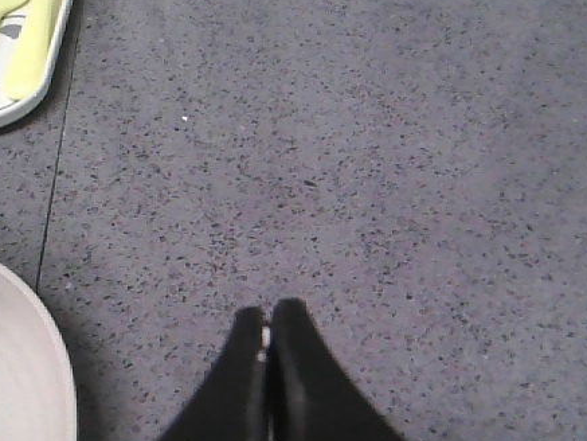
> Say whether pixel (102, 30) is located less than 100 cm from the camera that shot this.
yes
> Can you estimate how far pixel (129, 227) is from pixel (15, 265)? Measure in cm.
5.2 cm
> What's the distance from my viewpoint to pixel (15, 265)? Measure in cm.
29.2 cm
> Distance between pixel (366, 424) and pixel (333, 297) please
Measure in cm.
20.4 cm
> Range to pixel (129, 227)? Measure in cm.
30.6 cm
